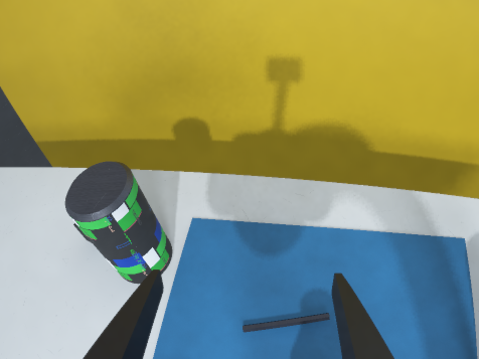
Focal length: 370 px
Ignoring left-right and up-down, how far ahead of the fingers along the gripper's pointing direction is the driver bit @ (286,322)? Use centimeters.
~9.7 cm

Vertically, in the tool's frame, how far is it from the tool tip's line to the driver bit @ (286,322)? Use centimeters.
12.6 cm down

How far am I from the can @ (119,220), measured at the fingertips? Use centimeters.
~15.6 cm

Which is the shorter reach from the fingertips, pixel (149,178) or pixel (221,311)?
Pixel (221,311)

